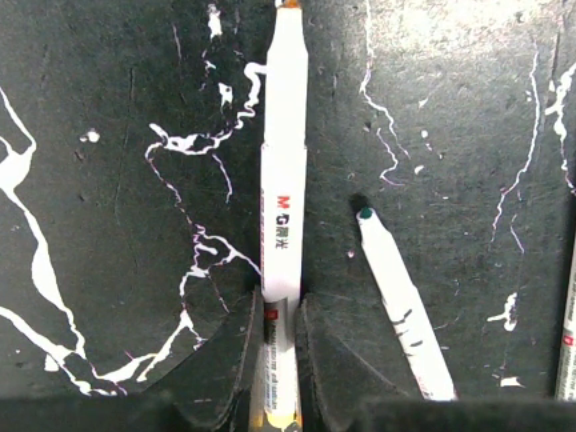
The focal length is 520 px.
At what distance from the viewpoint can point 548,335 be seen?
0.527ft

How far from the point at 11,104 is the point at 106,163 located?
2.3 centimetres

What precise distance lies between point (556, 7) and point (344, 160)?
5.3 centimetres

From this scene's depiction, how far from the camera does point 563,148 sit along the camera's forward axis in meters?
0.123

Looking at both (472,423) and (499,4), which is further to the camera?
(499,4)

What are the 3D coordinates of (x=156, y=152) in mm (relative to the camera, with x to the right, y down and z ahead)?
(-30, -14, 120)

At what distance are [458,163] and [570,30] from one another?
0.035 metres

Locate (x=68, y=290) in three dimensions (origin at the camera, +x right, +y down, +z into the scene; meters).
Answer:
(-0.061, 0.020, 0.143)

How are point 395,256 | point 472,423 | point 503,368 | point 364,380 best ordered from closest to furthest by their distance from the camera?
point 472,423 < point 364,380 < point 395,256 < point 503,368

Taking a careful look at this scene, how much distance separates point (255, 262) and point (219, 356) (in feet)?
0.160

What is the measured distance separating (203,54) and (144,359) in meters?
0.098

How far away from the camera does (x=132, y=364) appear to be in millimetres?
162

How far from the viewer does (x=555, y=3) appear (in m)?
0.104

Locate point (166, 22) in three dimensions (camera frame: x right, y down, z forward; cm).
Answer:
(-2.4, -3.8, 10.3)

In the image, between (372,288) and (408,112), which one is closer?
(408,112)

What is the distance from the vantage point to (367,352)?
6.37 inches

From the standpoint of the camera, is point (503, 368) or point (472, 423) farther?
point (503, 368)

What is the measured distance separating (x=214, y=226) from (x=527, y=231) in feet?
0.267

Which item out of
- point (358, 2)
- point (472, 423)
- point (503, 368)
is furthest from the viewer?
point (503, 368)

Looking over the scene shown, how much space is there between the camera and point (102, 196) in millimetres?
126

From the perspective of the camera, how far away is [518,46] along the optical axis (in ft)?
0.355

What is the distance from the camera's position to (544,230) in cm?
13.7

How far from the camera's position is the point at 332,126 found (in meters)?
0.118
